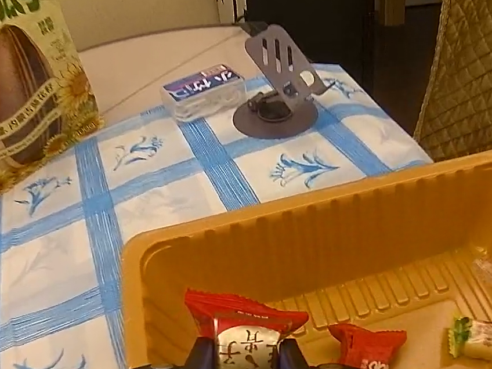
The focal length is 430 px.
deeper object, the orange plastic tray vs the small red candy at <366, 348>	The orange plastic tray.
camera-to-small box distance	44 centimeters.
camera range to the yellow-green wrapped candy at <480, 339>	24 centimeters.
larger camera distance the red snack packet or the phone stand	The phone stand.
